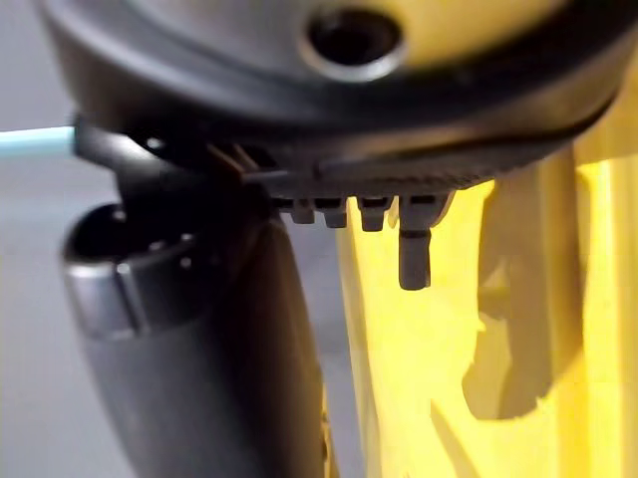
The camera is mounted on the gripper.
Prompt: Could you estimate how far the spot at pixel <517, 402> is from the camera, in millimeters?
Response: 134mm

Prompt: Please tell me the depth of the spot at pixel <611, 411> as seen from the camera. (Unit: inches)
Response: 3.8in

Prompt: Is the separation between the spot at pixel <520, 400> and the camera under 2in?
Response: No

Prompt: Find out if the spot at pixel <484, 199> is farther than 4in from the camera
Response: Yes

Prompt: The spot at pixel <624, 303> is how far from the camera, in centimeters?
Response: 9.0cm

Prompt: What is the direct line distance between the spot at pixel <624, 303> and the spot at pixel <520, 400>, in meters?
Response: 0.067m

